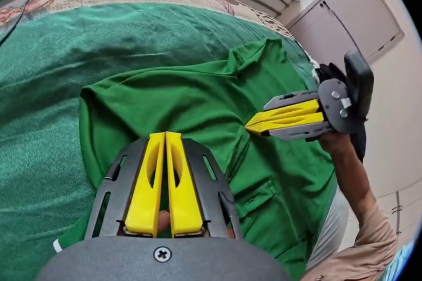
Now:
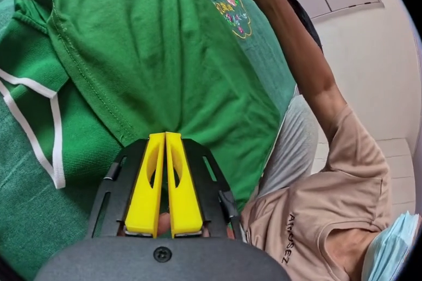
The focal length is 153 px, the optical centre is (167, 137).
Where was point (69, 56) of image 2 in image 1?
hidden
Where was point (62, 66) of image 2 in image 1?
hidden
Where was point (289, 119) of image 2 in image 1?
[331, 216]
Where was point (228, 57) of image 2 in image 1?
[296, 197]
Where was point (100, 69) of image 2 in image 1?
hidden
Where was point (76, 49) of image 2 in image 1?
hidden
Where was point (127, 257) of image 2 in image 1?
on the gripper
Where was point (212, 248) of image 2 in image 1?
on the gripper
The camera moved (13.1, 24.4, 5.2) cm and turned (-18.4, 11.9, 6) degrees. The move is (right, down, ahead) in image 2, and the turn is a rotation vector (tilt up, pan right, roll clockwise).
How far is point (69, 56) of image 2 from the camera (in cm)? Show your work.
Same point in image 1: hidden, so can't triangulate
Depth ≈ 18.3 cm
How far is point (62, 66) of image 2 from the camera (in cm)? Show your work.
Same point in image 1: hidden, so can't triangulate
Depth ≈ 18.3 cm
